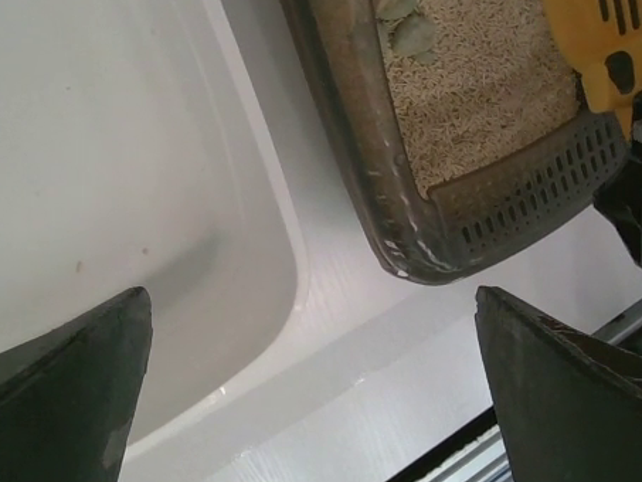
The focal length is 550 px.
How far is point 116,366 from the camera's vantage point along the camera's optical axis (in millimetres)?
124

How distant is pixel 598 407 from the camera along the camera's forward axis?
0.085 metres

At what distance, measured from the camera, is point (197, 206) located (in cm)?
35.1

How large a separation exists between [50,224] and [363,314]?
0.764ft

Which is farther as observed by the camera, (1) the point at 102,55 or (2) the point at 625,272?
(2) the point at 625,272

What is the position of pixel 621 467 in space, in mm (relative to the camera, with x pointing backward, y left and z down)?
(-79, -43, 32)

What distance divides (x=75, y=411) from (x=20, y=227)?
24.7 cm

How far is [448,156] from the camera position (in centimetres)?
40.3

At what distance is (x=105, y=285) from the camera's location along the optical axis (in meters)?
0.341

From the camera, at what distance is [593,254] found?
1.750 feet

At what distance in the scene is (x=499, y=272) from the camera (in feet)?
1.594

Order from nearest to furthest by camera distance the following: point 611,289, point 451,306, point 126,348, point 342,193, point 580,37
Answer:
point 126,348 < point 580,37 < point 342,193 < point 451,306 < point 611,289

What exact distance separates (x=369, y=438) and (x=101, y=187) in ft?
0.985

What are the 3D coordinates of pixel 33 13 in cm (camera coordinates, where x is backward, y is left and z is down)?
(-28.6, 15.2, -12.0)

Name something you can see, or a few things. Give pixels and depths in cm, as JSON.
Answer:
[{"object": "litter box", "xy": [330, 47], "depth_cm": 29.2}]

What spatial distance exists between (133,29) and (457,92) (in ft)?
0.754

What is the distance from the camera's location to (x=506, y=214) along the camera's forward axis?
0.375 meters
